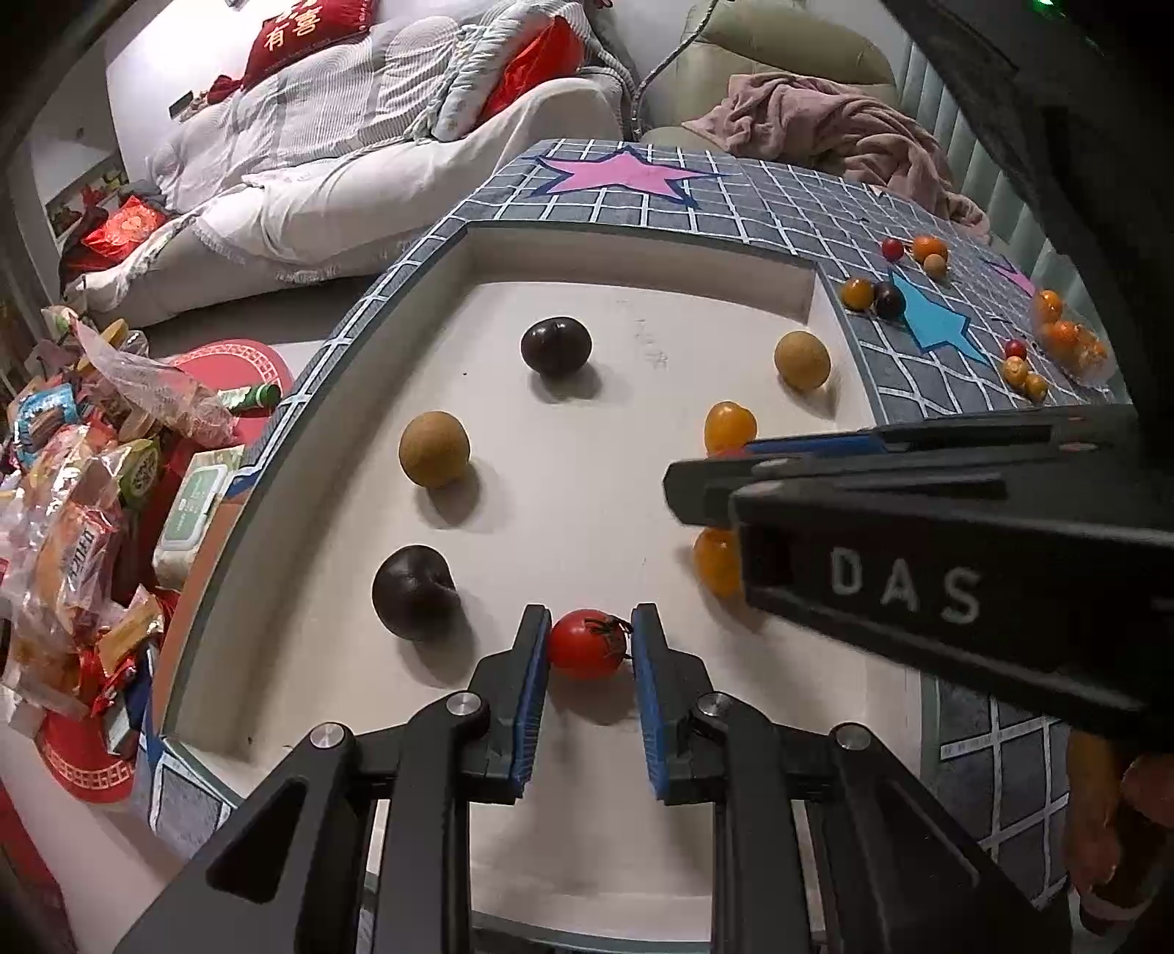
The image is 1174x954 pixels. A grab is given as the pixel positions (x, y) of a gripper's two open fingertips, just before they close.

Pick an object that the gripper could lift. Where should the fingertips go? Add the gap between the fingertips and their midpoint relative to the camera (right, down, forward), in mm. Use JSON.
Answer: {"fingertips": [[368, 655], [481, 550]], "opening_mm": 49, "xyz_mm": [-51, 31, 129]}

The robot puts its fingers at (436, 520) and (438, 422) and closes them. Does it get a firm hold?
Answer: Yes

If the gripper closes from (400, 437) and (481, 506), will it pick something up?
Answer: Yes

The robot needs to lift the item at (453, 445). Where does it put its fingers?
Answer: [[383, 492], [499, 441]]

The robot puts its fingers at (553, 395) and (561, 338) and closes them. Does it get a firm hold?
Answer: Yes

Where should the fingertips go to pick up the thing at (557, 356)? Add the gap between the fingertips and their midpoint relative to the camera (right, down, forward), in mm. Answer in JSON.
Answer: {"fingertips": [[495, 363], [619, 356]], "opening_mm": 54, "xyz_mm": [-15, -62, 189]}

